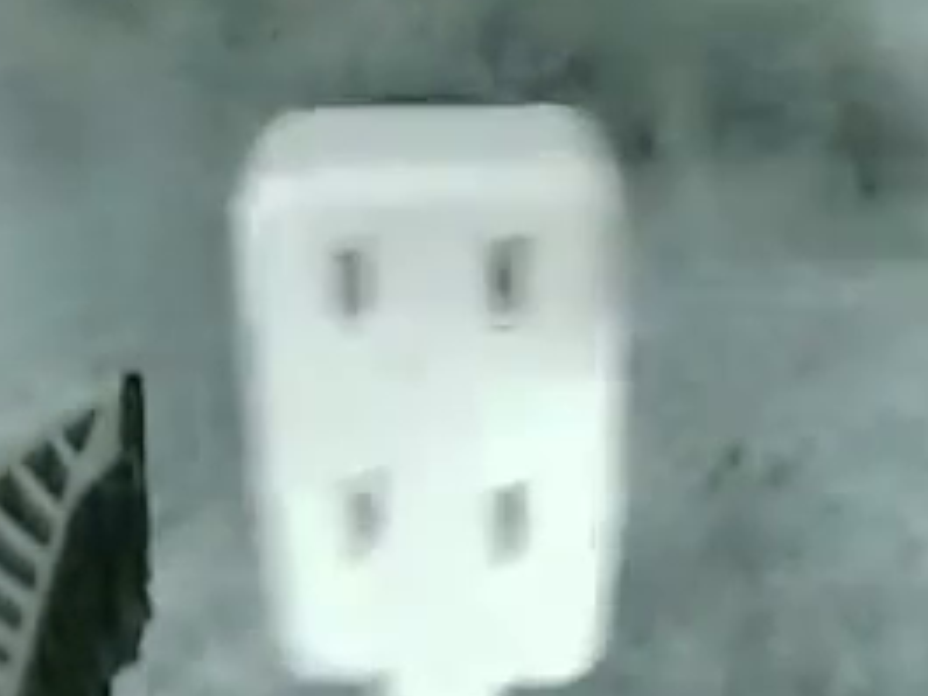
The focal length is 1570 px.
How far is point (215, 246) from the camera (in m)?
0.150
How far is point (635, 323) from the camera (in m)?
0.148
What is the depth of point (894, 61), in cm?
13.9
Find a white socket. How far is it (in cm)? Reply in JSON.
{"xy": [432, 386], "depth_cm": 13.0}
